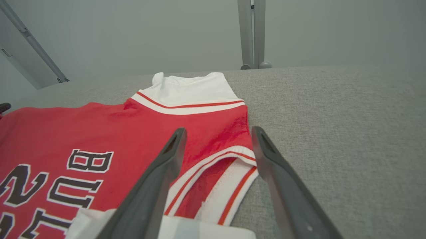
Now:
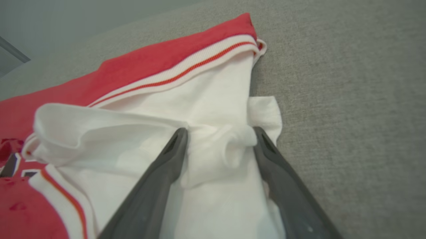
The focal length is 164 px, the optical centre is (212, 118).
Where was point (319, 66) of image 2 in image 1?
[313, 175]
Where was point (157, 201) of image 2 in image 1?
on the gripper
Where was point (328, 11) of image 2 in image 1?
[327, 120]
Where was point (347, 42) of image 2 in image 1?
[340, 156]
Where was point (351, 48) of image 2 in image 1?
[342, 164]
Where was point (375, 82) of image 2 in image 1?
[358, 203]
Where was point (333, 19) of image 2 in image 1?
[331, 129]
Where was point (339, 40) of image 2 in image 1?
[333, 153]
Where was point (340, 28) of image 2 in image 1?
[335, 140]
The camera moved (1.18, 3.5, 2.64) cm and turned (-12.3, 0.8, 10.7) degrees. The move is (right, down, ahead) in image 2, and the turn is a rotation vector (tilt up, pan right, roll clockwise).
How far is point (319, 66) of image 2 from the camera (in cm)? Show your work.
Match in image 1: (313, 175)
Lens distortion: small
With the camera's turn undone = (313, 175) rotated by (12.3, -0.8, -10.7) degrees = (311, 119)
Shift in y = 119 − 66 = 53 px
Pixels from centre = 119 − 118 = 1 px
Depth = (focal length × move down − pixels from centre × move ahead) ÷ shift = (164 × 3.5 − 1 × 2.64) ÷ 53 = (574 − 2.64) ÷ 53 = 571.36 ÷ 53 = 10.8 cm
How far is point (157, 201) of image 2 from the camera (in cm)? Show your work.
Match in image 1: it moves with the camera, so can't triangulate
Depth by eye ≈ 6.6 cm
